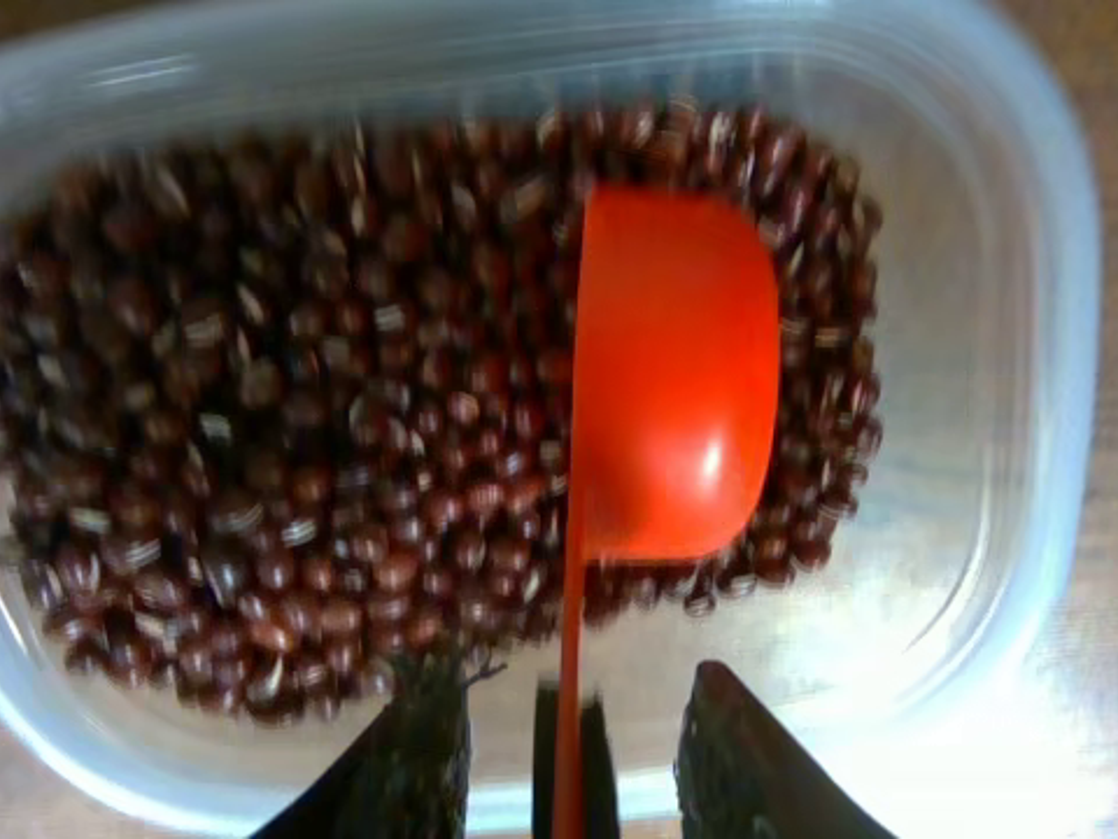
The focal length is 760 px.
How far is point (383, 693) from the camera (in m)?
0.13
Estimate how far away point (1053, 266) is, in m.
0.16
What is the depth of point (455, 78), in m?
0.10
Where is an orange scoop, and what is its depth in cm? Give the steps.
Pixel: (676, 299)
Edges: (569, 512), (746, 521)
Size in pixels = √((746 - 569)² + (521 - 512)²) = 177 px
Real size ≈ 2.7 cm
Depth = focal length · real size / size in pixels = 760 · 2.7 / 177 = 11.6 cm
